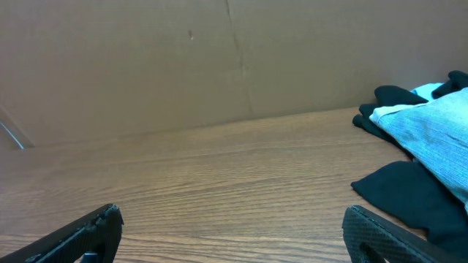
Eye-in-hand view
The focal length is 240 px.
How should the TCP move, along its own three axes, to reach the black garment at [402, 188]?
222 millimetres to the right / 126 millimetres down / 178 millimetres forward
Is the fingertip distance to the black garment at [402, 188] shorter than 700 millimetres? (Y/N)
Y
